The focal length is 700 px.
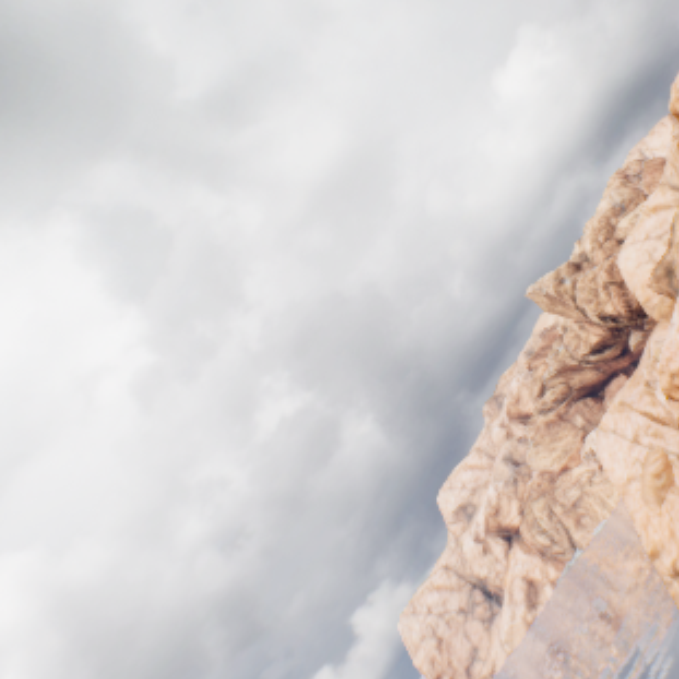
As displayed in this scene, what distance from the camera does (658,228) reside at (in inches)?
2910

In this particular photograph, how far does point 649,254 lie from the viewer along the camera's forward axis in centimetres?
7412

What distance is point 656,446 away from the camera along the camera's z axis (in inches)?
2834

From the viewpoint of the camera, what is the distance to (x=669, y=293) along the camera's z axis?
213 ft

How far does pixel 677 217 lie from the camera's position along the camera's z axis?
61962 millimetres

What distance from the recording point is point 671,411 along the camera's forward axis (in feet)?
194
